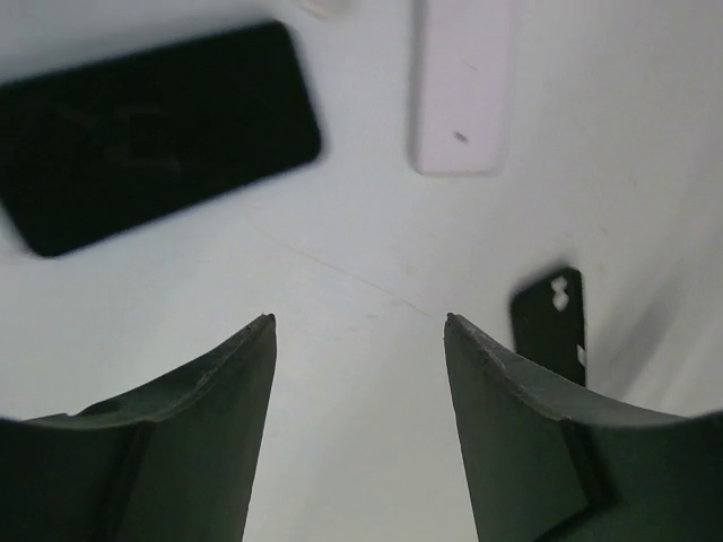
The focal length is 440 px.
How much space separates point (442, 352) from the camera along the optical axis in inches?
12.79

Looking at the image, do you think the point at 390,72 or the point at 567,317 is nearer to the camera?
the point at 390,72

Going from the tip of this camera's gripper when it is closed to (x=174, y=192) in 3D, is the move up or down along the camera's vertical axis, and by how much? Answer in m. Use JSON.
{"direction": "up", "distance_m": 0.055}

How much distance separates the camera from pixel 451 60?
258mm

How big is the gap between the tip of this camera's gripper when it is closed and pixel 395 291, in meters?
0.144

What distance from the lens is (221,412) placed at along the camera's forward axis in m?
0.094

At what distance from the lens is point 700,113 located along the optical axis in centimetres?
40.0

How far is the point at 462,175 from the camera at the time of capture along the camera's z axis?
0.291 metres

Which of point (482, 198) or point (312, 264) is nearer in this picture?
point (312, 264)

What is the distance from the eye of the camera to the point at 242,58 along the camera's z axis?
8.08 inches

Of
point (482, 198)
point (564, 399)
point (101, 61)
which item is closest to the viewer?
point (564, 399)

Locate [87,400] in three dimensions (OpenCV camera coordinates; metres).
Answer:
(-0.137, 0.065, 0.219)

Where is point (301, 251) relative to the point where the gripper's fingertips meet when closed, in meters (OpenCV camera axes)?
(-0.033, -0.029, 0.103)

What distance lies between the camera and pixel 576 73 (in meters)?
0.313

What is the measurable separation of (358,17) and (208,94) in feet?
0.303

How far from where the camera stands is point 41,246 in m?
0.190

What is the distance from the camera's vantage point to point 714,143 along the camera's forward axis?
42.5cm

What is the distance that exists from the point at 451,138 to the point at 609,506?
0.804ft

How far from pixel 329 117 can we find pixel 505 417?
194 mm

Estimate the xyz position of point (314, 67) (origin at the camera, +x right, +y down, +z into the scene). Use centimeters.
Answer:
(-2.4, -10.6, 22.9)

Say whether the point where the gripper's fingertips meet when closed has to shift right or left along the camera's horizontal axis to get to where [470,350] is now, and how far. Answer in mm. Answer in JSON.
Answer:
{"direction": "right", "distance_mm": 31}

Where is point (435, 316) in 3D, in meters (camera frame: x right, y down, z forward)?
(0.053, 0.033, 0.313)

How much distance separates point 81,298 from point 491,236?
0.837ft

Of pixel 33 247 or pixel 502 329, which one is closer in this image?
pixel 33 247

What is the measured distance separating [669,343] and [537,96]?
0.358 metres

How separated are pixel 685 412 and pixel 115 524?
688mm

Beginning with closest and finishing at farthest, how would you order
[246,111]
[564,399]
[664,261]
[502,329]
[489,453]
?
[564,399]
[489,453]
[246,111]
[502,329]
[664,261]
